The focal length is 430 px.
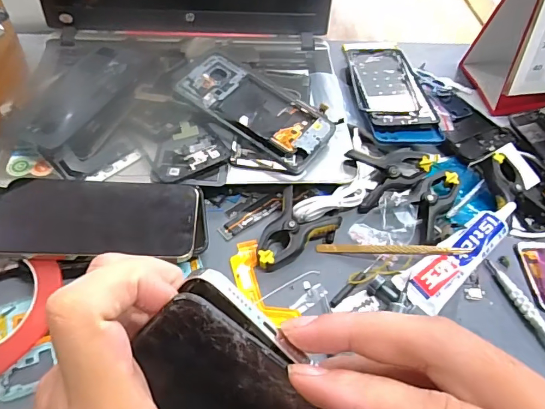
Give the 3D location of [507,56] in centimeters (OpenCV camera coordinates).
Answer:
(27.1, -17.1, 49.8)

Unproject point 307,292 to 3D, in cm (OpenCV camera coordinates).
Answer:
(3.0, 7.5, 36.7)

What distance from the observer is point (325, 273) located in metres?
0.38

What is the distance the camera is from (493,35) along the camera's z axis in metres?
0.52

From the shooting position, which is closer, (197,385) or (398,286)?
(197,385)

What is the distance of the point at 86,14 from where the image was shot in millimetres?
556

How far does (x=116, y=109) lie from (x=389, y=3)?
226.3 cm

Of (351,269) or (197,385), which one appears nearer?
(197,385)

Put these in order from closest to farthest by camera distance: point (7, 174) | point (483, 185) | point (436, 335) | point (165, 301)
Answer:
point (436, 335) < point (165, 301) < point (7, 174) < point (483, 185)

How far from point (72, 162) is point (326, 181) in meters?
0.24

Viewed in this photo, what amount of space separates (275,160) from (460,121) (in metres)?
0.23

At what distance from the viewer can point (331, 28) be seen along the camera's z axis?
1.98 meters

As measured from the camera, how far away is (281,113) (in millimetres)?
452

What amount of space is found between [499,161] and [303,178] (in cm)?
19.5

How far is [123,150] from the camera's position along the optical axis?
0.42 metres

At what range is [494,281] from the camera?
38.6 cm

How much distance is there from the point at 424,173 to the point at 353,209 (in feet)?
0.26

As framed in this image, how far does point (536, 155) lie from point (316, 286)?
28.7cm

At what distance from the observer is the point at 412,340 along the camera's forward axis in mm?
151

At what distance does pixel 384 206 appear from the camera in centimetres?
40.7

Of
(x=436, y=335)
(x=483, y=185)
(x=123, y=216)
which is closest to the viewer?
(x=436, y=335)

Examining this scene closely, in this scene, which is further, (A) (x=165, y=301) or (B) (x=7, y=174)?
(B) (x=7, y=174)

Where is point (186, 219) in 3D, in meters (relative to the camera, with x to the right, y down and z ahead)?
(-0.073, 0.013, 0.365)
